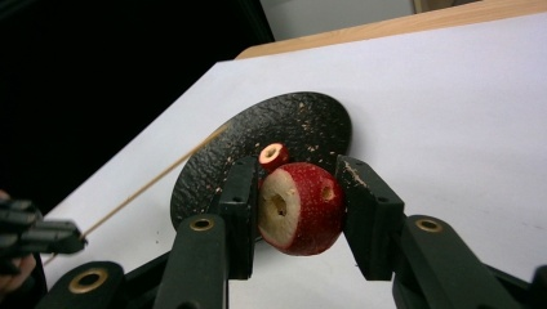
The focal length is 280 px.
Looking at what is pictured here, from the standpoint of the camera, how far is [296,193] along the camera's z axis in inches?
3.24

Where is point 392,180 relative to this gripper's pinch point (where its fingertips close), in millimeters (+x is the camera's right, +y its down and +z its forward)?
(84, 14, 104)

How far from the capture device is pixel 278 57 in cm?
52.0

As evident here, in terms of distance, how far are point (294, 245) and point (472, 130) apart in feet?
0.653

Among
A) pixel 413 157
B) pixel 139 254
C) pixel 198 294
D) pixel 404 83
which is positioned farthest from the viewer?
pixel 139 254

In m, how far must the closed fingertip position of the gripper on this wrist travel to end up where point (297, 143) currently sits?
0.180

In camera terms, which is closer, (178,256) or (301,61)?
(178,256)

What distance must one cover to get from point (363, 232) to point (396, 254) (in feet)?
0.035

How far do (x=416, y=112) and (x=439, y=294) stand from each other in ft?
0.777

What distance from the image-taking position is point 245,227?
0.238ft

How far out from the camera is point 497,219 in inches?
6.40

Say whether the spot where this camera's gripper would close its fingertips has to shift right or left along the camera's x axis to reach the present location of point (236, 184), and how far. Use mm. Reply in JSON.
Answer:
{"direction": "left", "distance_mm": 19}

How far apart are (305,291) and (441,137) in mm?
158

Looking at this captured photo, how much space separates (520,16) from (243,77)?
1.299 ft

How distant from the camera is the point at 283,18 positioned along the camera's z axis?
6.032ft

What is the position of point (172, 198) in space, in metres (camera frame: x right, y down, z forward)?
(-0.112, 0.050, 0.311)

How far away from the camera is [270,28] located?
190.1 centimetres

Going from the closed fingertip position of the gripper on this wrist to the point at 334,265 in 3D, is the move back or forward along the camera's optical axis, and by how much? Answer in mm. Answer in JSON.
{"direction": "forward", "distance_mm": 80}

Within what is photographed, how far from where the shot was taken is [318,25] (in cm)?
170.1

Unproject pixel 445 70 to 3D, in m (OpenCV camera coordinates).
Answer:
(0.168, -0.082, 0.271)

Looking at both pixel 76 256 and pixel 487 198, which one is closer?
pixel 487 198

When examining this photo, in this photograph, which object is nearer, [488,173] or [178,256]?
[178,256]

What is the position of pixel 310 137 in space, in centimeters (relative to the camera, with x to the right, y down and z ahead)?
(3.8, -1.7, 28.5)

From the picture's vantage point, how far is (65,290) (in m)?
0.051

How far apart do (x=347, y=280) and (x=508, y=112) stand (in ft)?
0.562

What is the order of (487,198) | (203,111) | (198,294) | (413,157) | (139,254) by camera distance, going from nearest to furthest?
(198,294), (487,198), (413,157), (139,254), (203,111)

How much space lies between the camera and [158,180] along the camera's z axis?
0.413m
